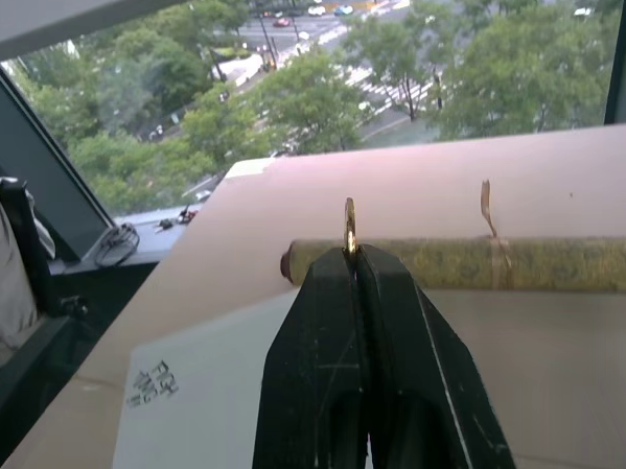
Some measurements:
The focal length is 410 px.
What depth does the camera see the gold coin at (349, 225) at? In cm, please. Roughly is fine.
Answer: 12
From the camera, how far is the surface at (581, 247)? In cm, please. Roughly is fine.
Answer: 31
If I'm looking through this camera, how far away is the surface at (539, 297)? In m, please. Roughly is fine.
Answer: 0.33
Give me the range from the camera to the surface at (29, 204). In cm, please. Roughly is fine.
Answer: 82
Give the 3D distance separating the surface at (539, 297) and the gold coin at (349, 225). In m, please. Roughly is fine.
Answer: 0.28
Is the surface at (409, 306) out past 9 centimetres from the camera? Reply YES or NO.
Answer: NO.
